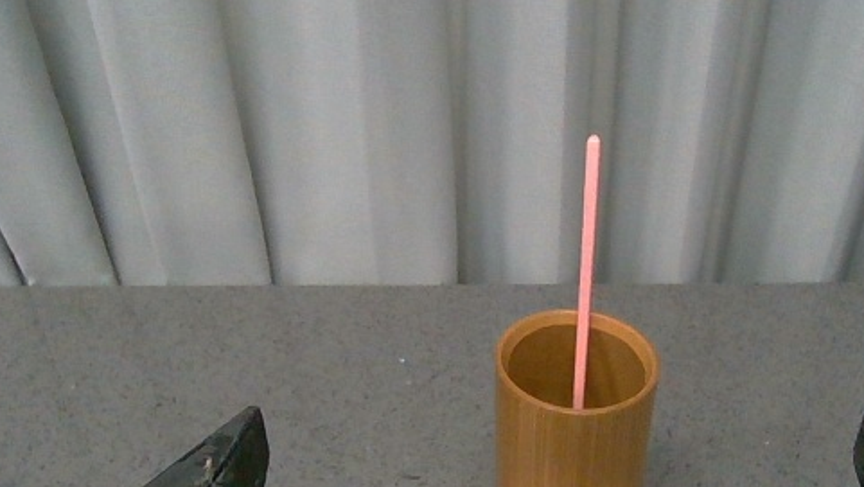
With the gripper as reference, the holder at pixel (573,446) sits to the right.
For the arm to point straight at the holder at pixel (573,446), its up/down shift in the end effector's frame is 17 centimeters down.
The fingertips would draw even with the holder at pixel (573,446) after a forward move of 17 centimeters.
